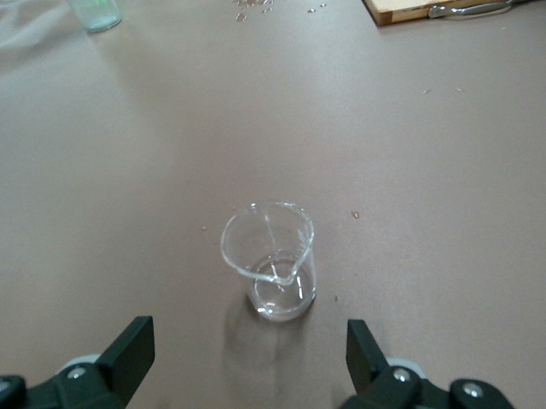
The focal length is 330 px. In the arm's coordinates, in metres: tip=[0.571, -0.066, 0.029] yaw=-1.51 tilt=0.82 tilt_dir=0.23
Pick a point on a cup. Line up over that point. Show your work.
Cup: pixel (266, 242)
Spot straight below the gripper: (267, 346)
Gap right in the picture: about -0.001 m
Gap up in the picture: about 0.072 m
Picture right, in the arm's axes = (cos(yaw), sin(yaw)) = (cos(-1.51), sin(-1.51)) = (0.061, -0.998)
Picture up, in the arm's axes = (-sin(yaw), cos(yaw)) = (0.998, 0.061)
Move = gap right * picture right + gap up * picture up = -0.001 * (0.061, -0.998) + 0.072 * (0.998, 0.061) = (0.072, 0.005) m
New position = tip + move = (0.571, -0.066) + (0.072, 0.005) = (0.643, -0.061) m
Length of the move = sqrt(0.072^2 + 0.005^2) = 0.072 m
Lined up already (within 0.02 m)? 0.072 >= 0.02, so no
